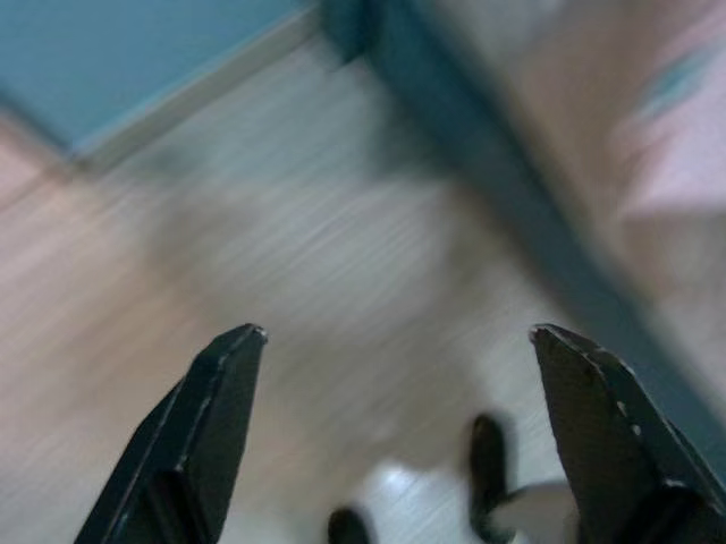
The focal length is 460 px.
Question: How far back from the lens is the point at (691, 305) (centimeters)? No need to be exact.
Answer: 46

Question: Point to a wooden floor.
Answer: (285, 285)

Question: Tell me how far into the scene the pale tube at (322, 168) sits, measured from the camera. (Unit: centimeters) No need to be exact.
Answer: Pale tube not found.

